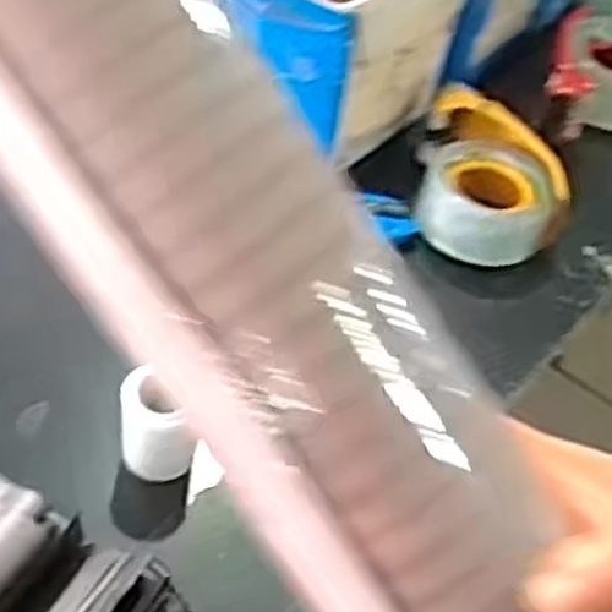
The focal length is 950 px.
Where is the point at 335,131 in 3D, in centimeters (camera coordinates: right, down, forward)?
(2.2, -14.0, 79.0)

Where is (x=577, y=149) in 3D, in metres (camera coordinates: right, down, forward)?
(0.260, -0.149, 0.975)

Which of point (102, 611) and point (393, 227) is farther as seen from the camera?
point (393, 227)

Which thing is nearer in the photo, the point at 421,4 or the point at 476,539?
the point at 476,539

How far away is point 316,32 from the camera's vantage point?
74.0cm

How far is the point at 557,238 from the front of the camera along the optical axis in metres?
0.825

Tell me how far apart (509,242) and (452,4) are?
20.8 centimetres

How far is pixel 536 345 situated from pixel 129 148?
0.575m

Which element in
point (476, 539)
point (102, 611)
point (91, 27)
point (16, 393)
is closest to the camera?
point (91, 27)

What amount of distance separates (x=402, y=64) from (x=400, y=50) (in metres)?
0.021

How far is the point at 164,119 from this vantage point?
274 mm

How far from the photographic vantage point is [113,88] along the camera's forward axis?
27.3cm

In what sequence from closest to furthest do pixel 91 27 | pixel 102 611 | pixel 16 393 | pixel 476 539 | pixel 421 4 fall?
1. pixel 91 27
2. pixel 476 539
3. pixel 102 611
4. pixel 16 393
5. pixel 421 4

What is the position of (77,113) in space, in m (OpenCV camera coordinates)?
(-0.066, -0.056, 0.272)

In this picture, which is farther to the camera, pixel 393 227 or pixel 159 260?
pixel 393 227

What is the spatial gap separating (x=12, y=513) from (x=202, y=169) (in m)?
0.334

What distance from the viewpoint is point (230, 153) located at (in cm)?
27.6

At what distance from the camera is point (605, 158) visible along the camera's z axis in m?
0.971

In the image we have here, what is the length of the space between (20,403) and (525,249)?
0.431m

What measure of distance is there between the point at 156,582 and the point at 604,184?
2.118 feet

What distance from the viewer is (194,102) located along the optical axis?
0.896 feet

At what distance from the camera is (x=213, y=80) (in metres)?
0.273

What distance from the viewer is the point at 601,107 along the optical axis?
0.969 meters
